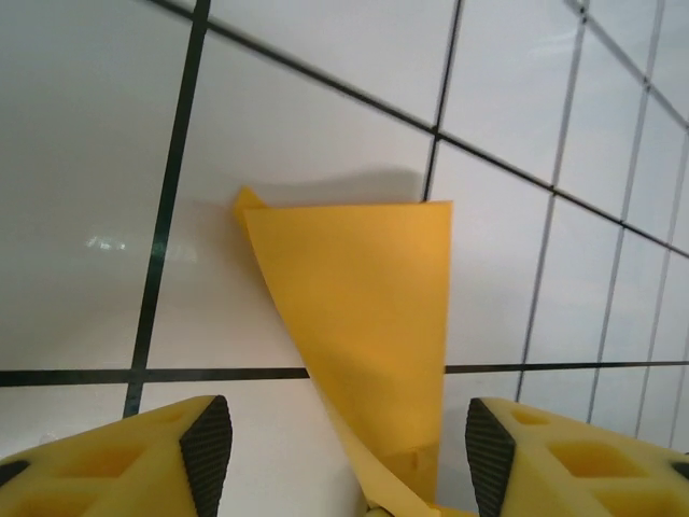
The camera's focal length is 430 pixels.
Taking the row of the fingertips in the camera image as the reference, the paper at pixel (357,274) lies above it.
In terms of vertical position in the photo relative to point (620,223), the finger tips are further down.
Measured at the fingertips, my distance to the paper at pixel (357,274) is 6.8 cm.
